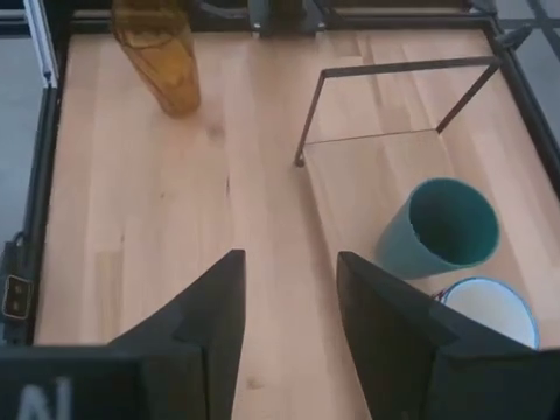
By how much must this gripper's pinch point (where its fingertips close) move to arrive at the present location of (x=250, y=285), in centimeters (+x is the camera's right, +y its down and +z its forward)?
(-4.2, 7.3, 35.2)

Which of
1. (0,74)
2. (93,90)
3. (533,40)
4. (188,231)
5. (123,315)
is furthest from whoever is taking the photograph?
(533,40)

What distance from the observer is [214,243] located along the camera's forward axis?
1.560 feet

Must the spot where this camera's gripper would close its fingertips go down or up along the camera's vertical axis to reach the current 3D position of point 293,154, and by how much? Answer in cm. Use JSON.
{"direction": "up", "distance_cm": 9.8}

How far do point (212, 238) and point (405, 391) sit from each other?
1.383 ft

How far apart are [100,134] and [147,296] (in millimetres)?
241

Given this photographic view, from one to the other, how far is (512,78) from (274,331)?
574mm

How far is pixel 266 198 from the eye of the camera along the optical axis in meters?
0.51

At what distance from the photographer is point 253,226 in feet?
1.61

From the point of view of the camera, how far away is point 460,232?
0.38 metres

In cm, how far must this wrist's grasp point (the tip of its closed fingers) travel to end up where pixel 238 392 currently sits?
35.7

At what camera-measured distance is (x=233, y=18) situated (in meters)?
0.61

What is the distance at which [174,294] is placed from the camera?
444 mm

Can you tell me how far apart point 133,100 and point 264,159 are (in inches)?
8.35

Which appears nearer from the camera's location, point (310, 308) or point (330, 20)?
point (310, 308)

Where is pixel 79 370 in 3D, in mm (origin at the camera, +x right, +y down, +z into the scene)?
(-18, 15, 33)

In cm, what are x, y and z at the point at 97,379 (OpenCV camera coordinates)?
(-1.7, 1.5, 3.3)

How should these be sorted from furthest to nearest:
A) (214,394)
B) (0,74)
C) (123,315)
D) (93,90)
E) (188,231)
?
(0,74) > (93,90) > (188,231) > (123,315) > (214,394)

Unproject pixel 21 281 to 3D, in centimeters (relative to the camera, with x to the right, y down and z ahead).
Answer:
(-28.4, 7.9, 39.9)

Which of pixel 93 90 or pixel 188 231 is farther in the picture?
pixel 93 90

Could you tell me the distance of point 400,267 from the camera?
0.41m

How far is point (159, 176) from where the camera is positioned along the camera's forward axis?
50.2 cm

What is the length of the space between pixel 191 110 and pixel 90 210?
200mm

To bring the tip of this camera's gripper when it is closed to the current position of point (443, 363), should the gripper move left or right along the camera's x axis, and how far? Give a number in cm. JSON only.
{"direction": "right", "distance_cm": 2.0}

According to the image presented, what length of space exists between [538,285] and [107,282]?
1.805ft

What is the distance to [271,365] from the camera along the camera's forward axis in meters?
0.43

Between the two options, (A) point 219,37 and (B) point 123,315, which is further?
(A) point 219,37
